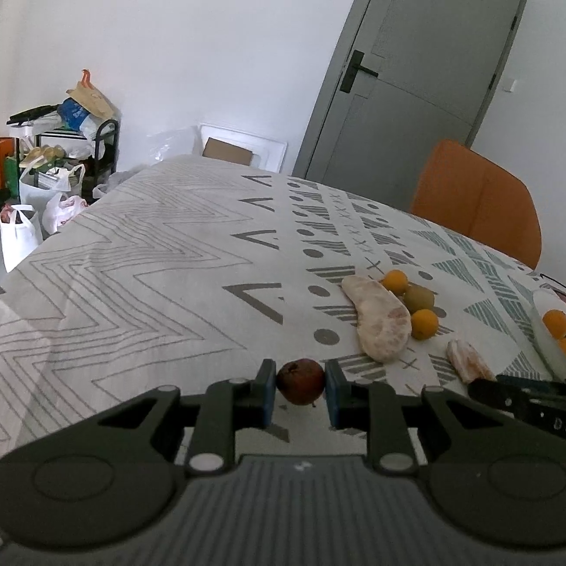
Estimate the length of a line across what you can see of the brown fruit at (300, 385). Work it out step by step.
Actual size ≈ 2.0 cm
Opposite edges: (300, 359), (300, 405)
Apparent size = 405 - 359 = 46 px
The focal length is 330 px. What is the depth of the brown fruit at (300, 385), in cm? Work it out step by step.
Distance = focal length · actual size / apparent size = 330 · 2.0 / 46 = 14.3 cm
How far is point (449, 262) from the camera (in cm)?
39.3
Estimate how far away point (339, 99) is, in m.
1.397
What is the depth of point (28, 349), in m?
0.128
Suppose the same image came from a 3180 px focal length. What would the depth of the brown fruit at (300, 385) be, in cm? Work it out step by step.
Distance = focal length · actual size / apparent size = 3180 · 2.0 / 46 = 138.3 cm
